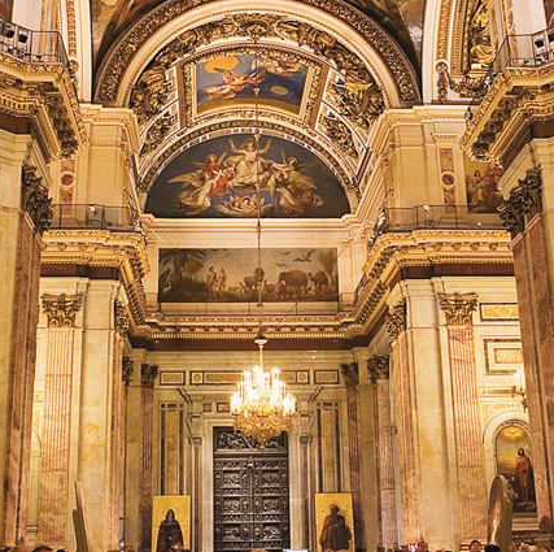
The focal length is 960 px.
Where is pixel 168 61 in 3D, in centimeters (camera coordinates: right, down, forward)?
(-251, -492, 2210)

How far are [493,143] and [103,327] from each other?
330 inches

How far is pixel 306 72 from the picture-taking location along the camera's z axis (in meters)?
24.8

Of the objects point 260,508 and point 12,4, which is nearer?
point 12,4

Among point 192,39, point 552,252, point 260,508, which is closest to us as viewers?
point 552,252

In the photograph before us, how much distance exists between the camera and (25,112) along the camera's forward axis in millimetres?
12608

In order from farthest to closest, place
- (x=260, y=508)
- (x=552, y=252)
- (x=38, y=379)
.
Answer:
(x=260, y=508) > (x=38, y=379) > (x=552, y=252)

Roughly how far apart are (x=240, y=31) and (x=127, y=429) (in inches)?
417

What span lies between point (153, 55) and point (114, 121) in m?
2.05

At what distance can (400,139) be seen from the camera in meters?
20.7

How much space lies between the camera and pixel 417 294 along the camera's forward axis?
19384mm

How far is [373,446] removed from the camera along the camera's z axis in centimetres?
2584

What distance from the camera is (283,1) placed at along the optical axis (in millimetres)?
21630

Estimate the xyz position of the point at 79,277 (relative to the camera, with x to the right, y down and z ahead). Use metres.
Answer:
(-3.85, 0.03, 18.71)

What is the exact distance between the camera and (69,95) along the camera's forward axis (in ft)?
42.7

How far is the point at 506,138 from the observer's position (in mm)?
13956

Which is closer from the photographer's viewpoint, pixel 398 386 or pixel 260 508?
pixel 398 386

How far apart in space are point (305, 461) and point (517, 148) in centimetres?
1454

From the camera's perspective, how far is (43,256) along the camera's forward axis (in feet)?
60.7

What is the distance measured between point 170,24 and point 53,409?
28.8 ft

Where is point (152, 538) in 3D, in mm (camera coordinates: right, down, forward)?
(-3038, 6390, 23450)

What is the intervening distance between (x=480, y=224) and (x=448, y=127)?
234 centimetres
